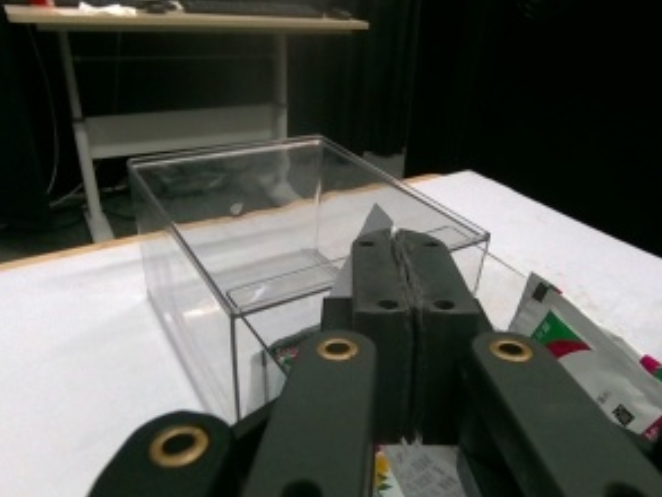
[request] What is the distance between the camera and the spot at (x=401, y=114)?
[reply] About 243.8 cm
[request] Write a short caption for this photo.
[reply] Gripper above a table with a clear box
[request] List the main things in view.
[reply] Black gripper, clear box, shiny packets, white tabletop, desk
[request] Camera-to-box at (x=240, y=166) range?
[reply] About 37.1 cm
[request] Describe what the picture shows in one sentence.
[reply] A black robotic gripper with closed jaws is in front of a clear plastic box on a white tabletop, with shiny printed packets nearby and a desk in the dark background.
